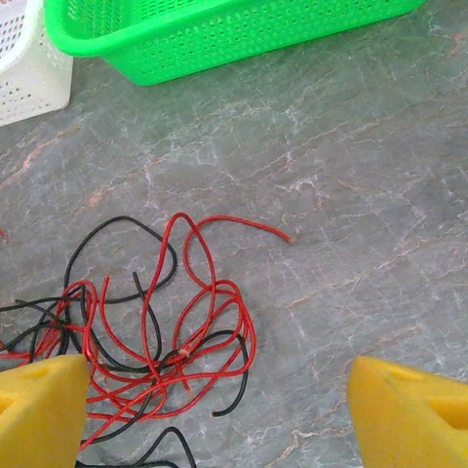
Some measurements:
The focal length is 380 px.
(1) Which border of the frame, left or right, lies furthest from the green basket near (159, 41)?
Solution: Right
(2) Suppose the green basket near (159, 41) gets flicked horizontally so it leaves the picture as soon as possible. Does it go left or right?
Solution: Left
